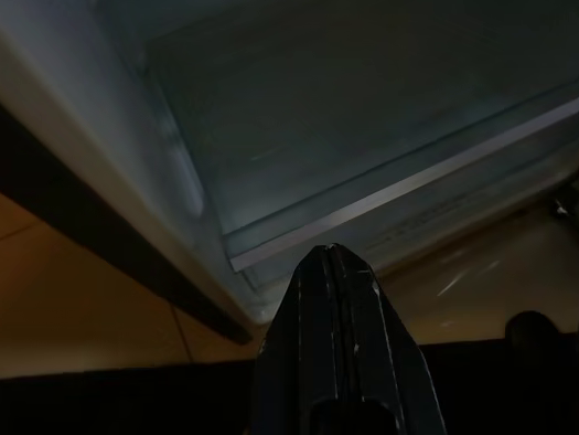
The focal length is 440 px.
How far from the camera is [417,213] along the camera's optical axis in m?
0.47

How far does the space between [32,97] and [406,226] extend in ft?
1.36

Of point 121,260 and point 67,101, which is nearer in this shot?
point 67,101

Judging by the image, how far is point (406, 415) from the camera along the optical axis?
65 millimetres

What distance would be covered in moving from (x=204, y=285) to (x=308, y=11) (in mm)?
309

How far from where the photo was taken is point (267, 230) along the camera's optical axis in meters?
0.34

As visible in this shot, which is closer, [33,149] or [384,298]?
[384,298]

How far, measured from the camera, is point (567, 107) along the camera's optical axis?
0.36 meters

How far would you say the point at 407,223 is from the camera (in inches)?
18.84

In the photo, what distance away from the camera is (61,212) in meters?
0.17

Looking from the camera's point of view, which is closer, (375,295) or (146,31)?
(375,295)

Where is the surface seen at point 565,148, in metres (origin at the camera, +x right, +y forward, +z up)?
(0.330, 0.516, 0.082)

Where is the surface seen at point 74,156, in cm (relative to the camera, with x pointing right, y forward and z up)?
(-7.2, 14.7, 2.0)

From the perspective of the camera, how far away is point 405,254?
53.9 cm

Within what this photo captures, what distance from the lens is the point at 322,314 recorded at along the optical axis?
8.0 centimetres

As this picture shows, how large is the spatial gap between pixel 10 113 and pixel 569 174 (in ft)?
2.01

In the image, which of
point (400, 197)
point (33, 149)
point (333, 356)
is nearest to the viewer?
point (333, 356)

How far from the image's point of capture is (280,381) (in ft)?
0.23

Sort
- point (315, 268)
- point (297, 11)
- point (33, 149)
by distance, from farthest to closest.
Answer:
1. point (297, 11)
2. point (33, 149)
3. point (315, 268)

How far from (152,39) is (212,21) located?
2.36 inches

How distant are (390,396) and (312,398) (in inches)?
0.47

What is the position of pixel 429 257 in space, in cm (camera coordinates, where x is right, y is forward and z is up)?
(19.1, 59.8, -5.5)
